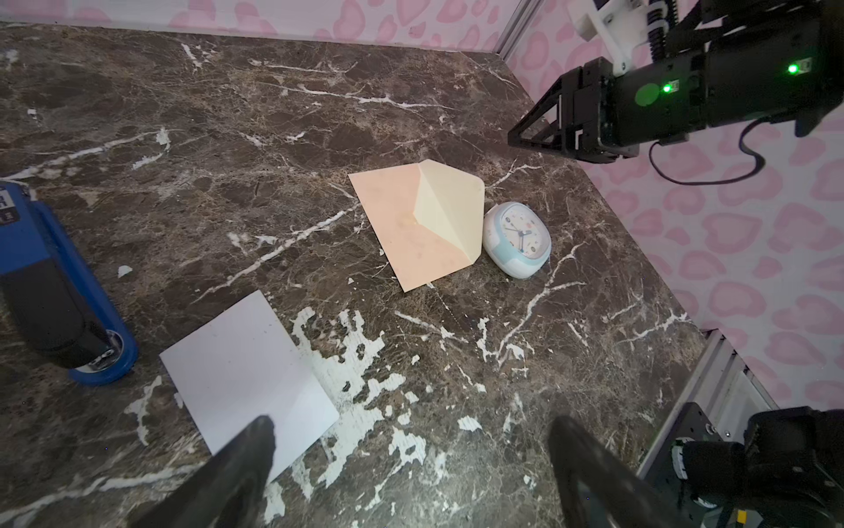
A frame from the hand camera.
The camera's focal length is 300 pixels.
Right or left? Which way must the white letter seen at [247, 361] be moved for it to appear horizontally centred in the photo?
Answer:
right
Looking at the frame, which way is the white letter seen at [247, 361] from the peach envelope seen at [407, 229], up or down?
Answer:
down
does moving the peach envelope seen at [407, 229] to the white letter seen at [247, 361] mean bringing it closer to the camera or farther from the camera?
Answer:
closer
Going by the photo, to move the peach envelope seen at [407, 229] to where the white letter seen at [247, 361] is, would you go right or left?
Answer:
left
